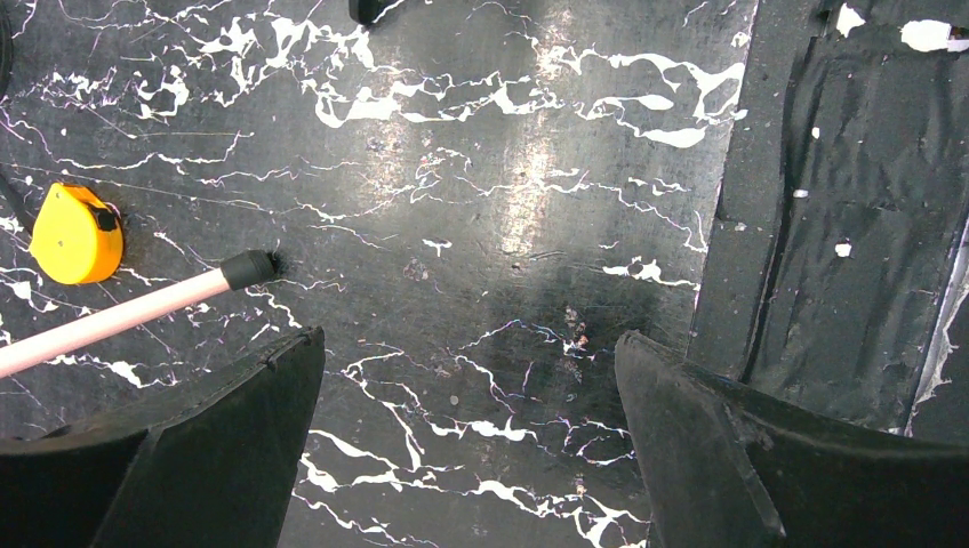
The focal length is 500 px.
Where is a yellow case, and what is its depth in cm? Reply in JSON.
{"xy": [79, 242], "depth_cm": 31.2}
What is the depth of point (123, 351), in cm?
33.5
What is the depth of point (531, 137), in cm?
24.5
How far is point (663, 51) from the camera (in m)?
0.225
